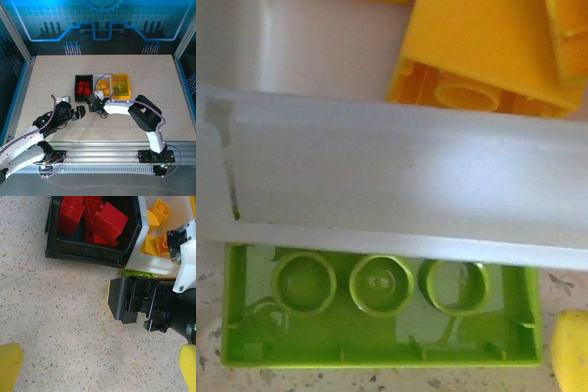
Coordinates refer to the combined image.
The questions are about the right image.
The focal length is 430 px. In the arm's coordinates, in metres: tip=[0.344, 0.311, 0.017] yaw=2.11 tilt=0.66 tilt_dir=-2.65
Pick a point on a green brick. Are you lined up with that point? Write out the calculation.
Green brick: pixel (378, 310)
Where the gripper would land if lowered vertically: (358, 336)
Error right in the picture ≈ 0.004 m
Error up in the picture ≈ 0.006 m
Picture right, in the arm's axes = (cos(yaw), sin(yaw)) = (cos(2.11), sin(2.11)) = (-0.513, 0.858)
Picture up, in the arm's axes = (-sin(yaw), cos(yaw)) = (-0.858, -0.513)
Move = error right * picture right + error up * picture up = 0.004 * (-0.513, 0.858) + 0.006 * (-0.858, -0.513) = (-0.007, 0.000) m
New position = tip + move = (0.344, 0.311) + (-0.007, 0.000) = (0.337, 0.311) m
Length of the move = sqrt((-0.007)^2 + 0.000^2) = 0.007 m
Lined up (within 0.02 m)? 0.007 < 0.02, so yes
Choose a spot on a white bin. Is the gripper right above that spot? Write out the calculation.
White bin: pixel (438, 175)
Where the gripper would land if lowered vertically: (358, 336)
Error right in the picture ≈ 0.010 m
Error up in the picture ≈ 0.028 m
Picture right, in the arm's axes = (cos(yaw), sin(yaw)) = (cos(2.11), sin(2.11)) = (-0.513, 0.858)
Picture up, in the arm's axes = (-sin(yaw), cos(yaw)) = (-0.858, -0.513)
Move = error right * picture right + error up * picture up = 0.010 * (-0.513, 0.858) + 0.028 * (-0.858, -0.513) = (-0.029, -0.006) m
New position = tip + move = (0.344, 0.311) + (-0.029, -0.006) = (0.315, 0.305) m
Length of the move = sqrt((-0.029)^2 + (-0.006)^2) = 0.030 m
Lined up (within 0.02 m)? 0.030 >= 0.02, so no
